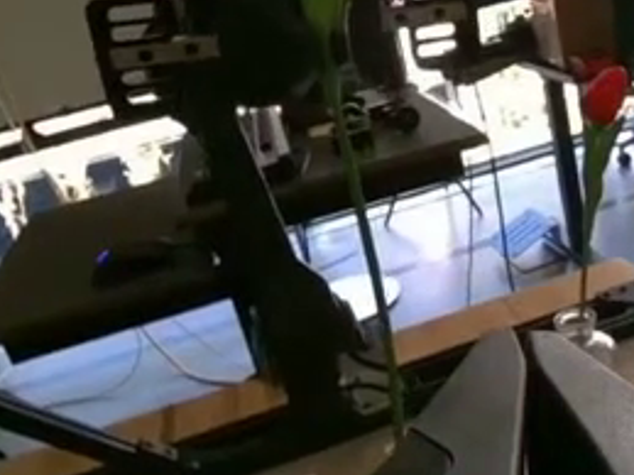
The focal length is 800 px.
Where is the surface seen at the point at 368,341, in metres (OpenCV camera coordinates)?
(0.060, 0.116, 0.891)

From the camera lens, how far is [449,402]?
0.079 m

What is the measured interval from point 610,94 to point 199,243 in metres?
0.779

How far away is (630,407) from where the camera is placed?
7.5cm

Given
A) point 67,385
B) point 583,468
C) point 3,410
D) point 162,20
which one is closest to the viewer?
point 583,468

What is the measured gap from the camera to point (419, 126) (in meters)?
1.241

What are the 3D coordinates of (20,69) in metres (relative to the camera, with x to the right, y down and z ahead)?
(-1.097, -0.637, 3.229)

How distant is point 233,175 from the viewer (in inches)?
28.12

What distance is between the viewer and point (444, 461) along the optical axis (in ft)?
0.219

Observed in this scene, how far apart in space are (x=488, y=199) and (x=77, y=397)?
1848 millimetres

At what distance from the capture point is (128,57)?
384 mm

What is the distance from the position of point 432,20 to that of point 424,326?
0.582m

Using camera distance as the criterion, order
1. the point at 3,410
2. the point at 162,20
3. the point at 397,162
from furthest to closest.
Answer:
1. the point at 397,162
2. the point at 3,410
3. the point at 162,20

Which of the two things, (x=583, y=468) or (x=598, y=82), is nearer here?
(x=583, y=468)

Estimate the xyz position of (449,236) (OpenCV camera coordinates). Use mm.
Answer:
(569, -5, 3343)

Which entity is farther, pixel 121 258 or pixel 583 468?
pixel 121 258

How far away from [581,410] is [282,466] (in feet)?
2.393

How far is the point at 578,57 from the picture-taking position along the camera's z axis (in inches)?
92.68

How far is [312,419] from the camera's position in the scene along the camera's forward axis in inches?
30.74

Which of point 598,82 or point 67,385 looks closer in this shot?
point 598,82

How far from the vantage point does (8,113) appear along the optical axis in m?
3.264

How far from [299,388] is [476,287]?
2.132 meters

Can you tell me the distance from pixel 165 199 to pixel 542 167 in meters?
2.459
